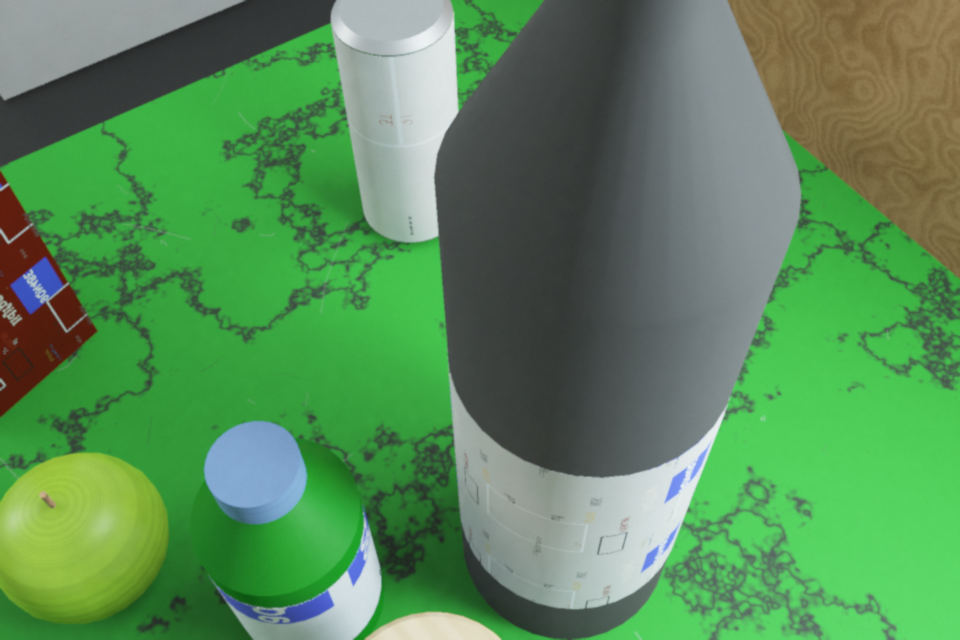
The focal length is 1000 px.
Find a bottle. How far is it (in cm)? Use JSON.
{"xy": [286, 537], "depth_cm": 32.3}
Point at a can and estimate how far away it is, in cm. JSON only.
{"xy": [397, 105], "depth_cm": 44.0}
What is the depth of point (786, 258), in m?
0.517
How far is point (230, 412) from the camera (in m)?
0.471
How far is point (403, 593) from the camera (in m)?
0.421
